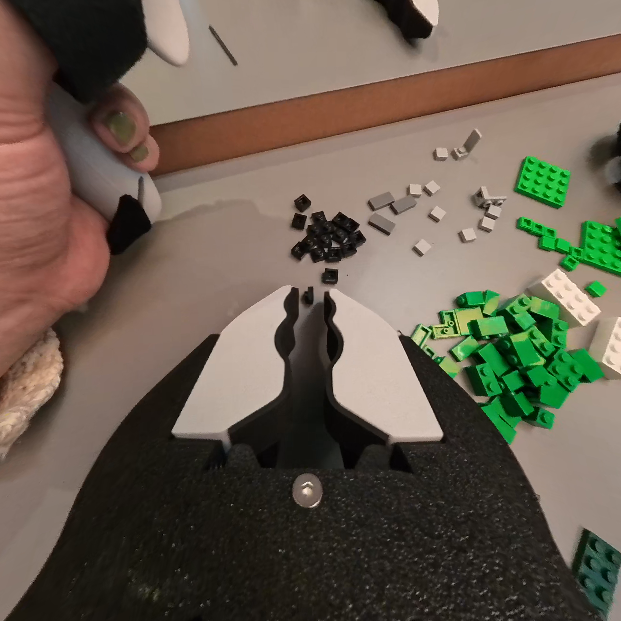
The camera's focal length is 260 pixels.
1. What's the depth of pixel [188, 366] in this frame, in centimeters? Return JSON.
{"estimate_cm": 8.1}
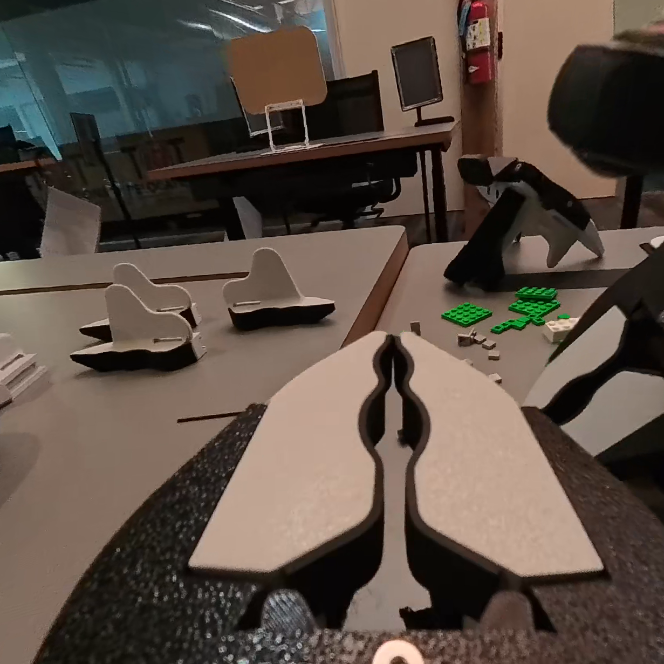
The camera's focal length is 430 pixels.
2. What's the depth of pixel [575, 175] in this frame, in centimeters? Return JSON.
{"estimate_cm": 336.7}
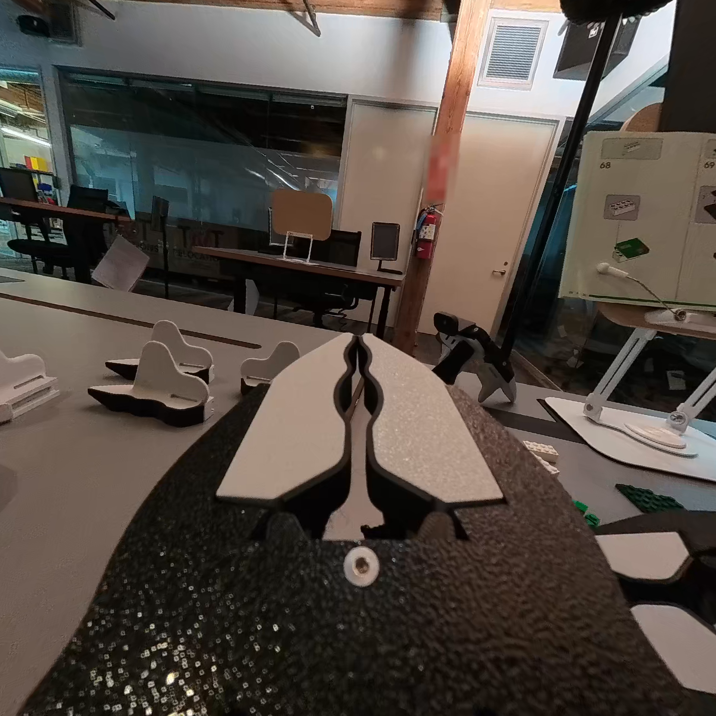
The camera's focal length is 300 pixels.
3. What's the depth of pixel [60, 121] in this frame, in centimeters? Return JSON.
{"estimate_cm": 386.6}
